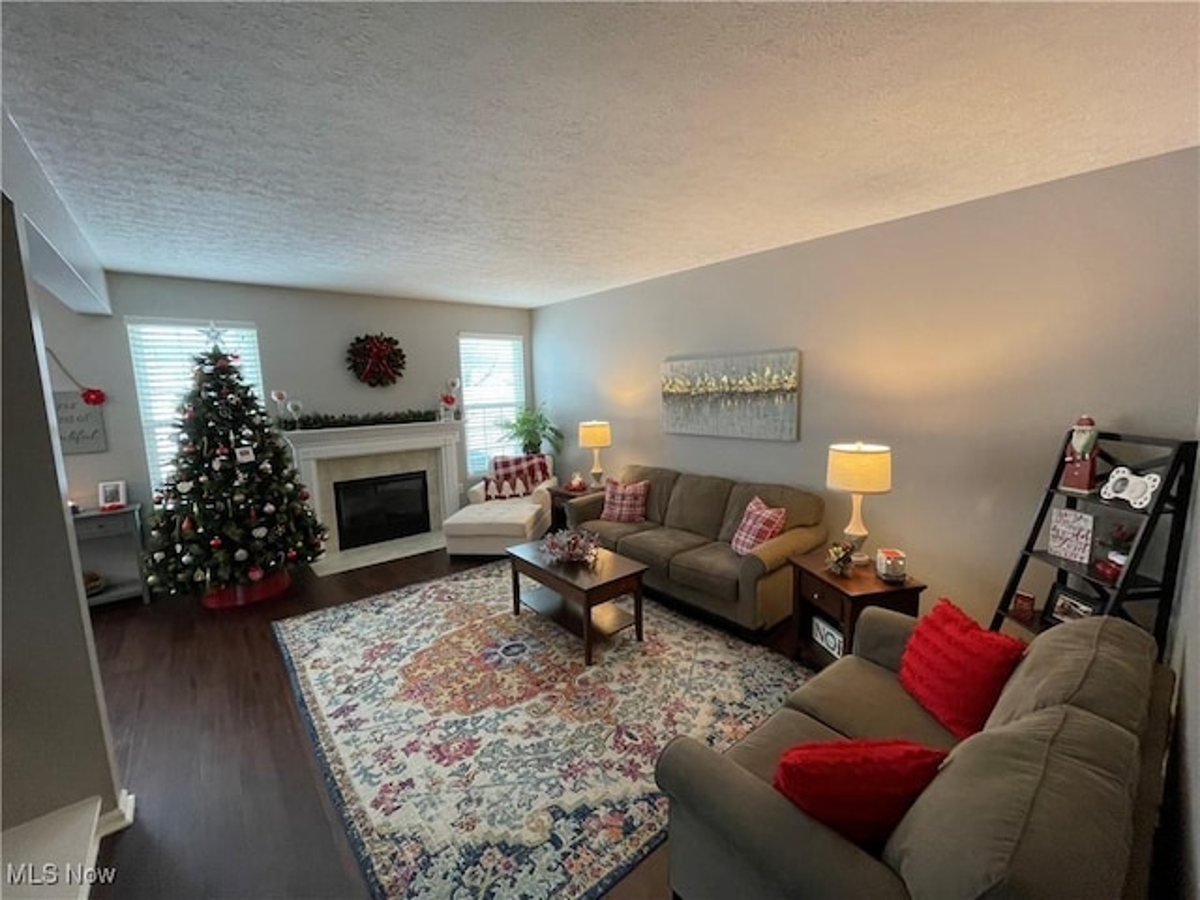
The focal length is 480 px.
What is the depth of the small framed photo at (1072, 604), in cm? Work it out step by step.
Opposite edges: (1051, 606), (1094, 606)
Real size ≈ 19.3 cm
Size in pixels = 1094 - 1051 = 43 px
Depth = focal length · real size / size in pixels = 480 · 19.3 / 43 = 215.4 cm
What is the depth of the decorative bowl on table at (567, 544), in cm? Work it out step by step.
Opposite edges: (542, 545), (599, 547)
Real size ≈ 36.3 cm
Size in pixels = √((599 - 542)² + (547 - 545)²) = 57 px
Depth = focal length · real size / size in pixels = 480 · 36.3 / 57 = 305.7 cm
